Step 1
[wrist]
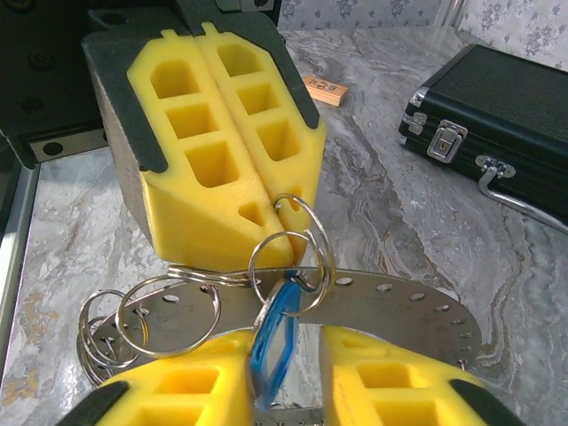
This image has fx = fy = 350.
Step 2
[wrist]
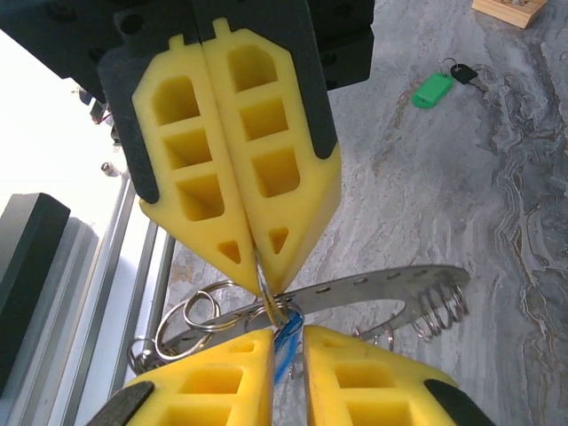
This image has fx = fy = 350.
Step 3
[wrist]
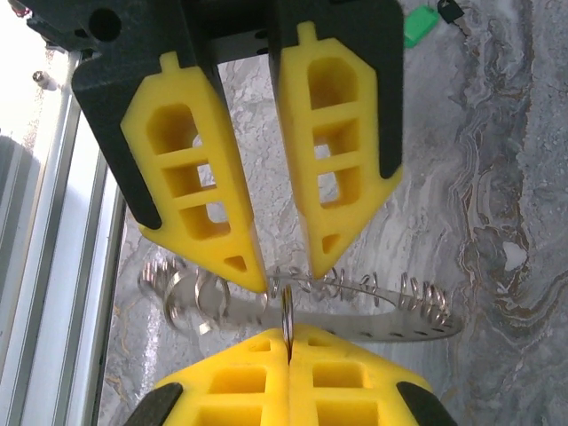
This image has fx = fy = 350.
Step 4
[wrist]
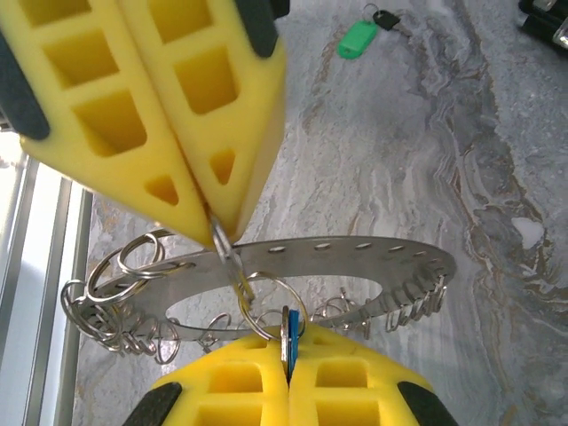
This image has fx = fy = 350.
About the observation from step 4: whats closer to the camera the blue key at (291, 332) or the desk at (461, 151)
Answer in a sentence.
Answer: The blue key is closer.
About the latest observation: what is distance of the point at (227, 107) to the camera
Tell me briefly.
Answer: Around 6.5 cm.
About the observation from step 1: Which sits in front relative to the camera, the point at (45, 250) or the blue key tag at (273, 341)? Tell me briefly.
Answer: Closer: the blue key tag at (273, 341)
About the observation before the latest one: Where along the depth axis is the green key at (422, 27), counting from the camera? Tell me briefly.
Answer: Looks like 29.5 cm.
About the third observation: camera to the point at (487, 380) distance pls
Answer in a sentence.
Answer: The point at (487, 380) sits about 23.6 cm away.
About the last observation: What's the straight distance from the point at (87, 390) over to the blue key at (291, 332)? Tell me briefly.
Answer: Around 18.2 cm, point to point.
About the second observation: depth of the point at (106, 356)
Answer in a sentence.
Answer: I'd say 24.9 cm.
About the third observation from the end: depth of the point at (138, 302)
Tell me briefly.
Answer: Close to 26.5 cm.
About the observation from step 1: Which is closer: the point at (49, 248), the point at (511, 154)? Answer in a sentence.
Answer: That's the point at (49, 248).
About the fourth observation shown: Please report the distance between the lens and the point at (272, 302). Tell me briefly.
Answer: Somewhere near 21.3 cm.
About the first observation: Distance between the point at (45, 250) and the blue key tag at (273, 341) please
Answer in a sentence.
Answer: It's about 24.9 cm.
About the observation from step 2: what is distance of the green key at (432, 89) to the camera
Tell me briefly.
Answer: 31.7 cm.
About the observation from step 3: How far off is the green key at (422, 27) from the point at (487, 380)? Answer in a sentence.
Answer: I'd say 28.2 cm.
